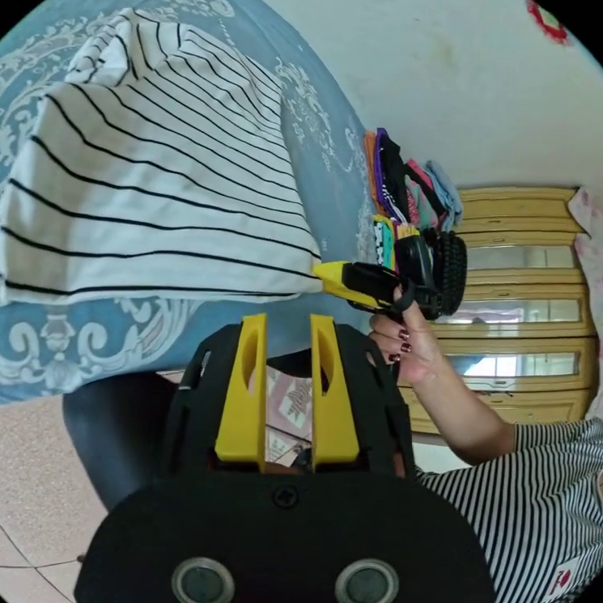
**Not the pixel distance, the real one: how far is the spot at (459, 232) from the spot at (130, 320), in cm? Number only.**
249.7

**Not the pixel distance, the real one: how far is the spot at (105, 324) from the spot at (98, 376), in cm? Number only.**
5.1

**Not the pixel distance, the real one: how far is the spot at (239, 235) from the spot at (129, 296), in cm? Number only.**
13.4

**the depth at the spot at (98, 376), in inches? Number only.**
5.7

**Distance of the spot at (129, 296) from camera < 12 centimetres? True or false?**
false

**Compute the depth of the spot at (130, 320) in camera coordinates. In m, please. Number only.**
0.168

